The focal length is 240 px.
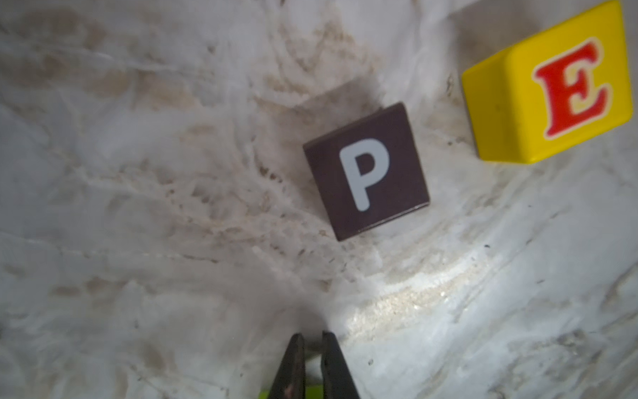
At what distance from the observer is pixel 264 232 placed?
84 mm

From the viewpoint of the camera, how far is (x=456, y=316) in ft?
0.311

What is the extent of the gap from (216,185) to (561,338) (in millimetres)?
150

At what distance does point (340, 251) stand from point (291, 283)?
0.070 feet

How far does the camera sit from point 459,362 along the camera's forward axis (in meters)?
0.099

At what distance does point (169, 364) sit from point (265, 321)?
4.3cm

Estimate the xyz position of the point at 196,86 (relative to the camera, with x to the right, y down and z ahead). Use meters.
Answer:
(-0.038, -0.033, 0.075)

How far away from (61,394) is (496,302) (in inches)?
7.11

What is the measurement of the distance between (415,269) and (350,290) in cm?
2.6

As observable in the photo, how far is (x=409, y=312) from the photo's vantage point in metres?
0.093

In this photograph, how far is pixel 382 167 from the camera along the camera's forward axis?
67mm

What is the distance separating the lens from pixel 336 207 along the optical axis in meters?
0.069

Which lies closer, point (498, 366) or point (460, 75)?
point (460, 75)

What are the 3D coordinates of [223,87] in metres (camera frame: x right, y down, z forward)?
(-0.030, -0.033, 0.075)

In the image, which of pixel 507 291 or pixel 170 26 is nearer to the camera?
pixel 170 26

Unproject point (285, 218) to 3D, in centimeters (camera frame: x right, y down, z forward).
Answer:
(-1.2, 0.6, 8.4)

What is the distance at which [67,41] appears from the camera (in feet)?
0.232

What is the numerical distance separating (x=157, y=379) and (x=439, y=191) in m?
0.130

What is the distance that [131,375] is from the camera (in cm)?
9.2

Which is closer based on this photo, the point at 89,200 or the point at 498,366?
the point at 89,200

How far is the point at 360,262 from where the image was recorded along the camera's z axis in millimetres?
88
